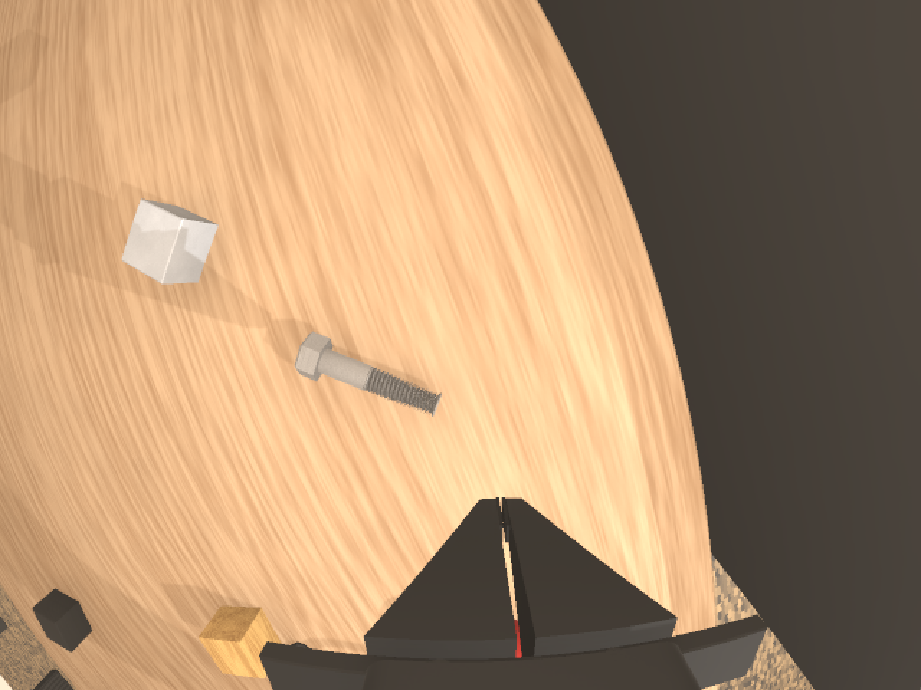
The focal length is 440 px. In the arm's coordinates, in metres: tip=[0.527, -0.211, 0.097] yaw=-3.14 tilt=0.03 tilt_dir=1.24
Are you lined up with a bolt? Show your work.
Bolt: at (359, 374)
Spot straight below the gripper: (490, 416)
Error right in the image: about -0.077 m
Error up in the image: about 0.032 m
Image right, in the arm's axes = (cos(yaw), sin(yaw)) = (cos(-3.14), sin(-3.14)) = (-1.000, -0.002)
Image up, in the arm's axes = (-sin(yaw), cos(yaw)) = (0.002, -1.000)
Move = error right * image right + error up * image up = -0.077 * (-1.000, -0.002) + 0.032 * (0.002, -1.000) = (0.077, -0.032) m
Target = tip + move = (0.527, -0.211) + (0.077, -0.032) = (0.604, -0.243) m
Distance to move = sqrt(0.077^2 + (-0.032)^2) = 0.083 m
Lined up (within 0.02 m)? 0.083 >= 0.02, so no
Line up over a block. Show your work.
Block: at (169, 242)
Spot straight below the gripper: (490, 416)
Error right in the image: about -0.191 m
Error up in the image: about 0.118 m
Image right, in the arm's axes = (cos(yaw), sin(yaw)) = (cos(-3.14), sin(-3.14)) = (-1.000, -0.002)
Image up, in the arm's axes = (-sin(yaw), cos(yaw)) = (0.002, -1.000)
Move = error right * image right + error up * image up = -0.191 * (-1.000, -0.002) + 0.118 * (0.002, -1.000) = (0.191, -0.118) m
Target = tip + move = (0.527, -0.211) + (0.191, -0.118) = (0.718, -0.329) m
Distance to move = sqrt(0.191^2 + (-0.118)^2) = 0.225 m
Lined up before moving (within 0.02 m)? 0.225 >= 0.02, so no
